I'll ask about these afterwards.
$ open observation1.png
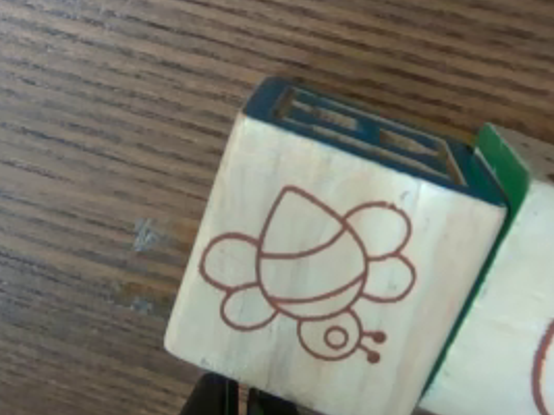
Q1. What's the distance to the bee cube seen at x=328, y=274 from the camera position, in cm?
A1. About 7.3 cm.

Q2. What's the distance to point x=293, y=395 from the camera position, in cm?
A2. About 7.9 cm.

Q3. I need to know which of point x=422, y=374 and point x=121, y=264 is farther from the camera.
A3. Point x=121, y=264.

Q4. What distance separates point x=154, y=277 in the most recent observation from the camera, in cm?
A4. About 11.0 cm.

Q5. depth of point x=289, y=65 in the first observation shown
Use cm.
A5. About 9.6 cm.

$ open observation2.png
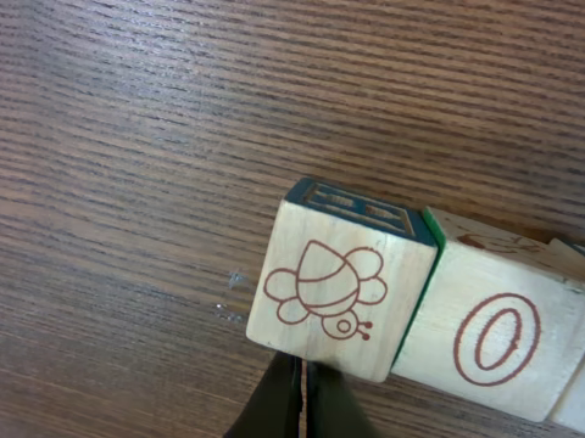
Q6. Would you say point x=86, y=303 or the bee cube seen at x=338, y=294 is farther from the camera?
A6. Point x=86, y=303.

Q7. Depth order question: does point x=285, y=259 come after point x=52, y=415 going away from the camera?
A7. Nope.

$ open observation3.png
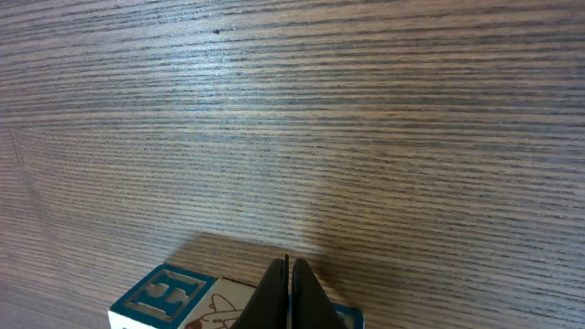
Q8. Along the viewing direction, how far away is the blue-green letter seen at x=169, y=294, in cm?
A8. About 11.6 cm.

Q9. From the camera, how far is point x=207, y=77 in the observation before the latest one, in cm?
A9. About 9.8 cm.

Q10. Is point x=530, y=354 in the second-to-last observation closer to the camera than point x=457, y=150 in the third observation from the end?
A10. Yep.

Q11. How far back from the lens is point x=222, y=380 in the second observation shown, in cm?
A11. About 12.1 cm.

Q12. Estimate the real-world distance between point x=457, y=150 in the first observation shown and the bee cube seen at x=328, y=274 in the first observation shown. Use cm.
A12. About 2.9 cm.

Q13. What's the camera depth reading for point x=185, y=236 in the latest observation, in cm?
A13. About 12.5 cm.

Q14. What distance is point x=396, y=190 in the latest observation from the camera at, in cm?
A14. About 9.2 cm.

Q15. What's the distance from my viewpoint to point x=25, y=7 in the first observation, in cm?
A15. About 9.8 cm.

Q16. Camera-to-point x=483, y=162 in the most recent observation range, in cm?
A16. About 8.2 cm.

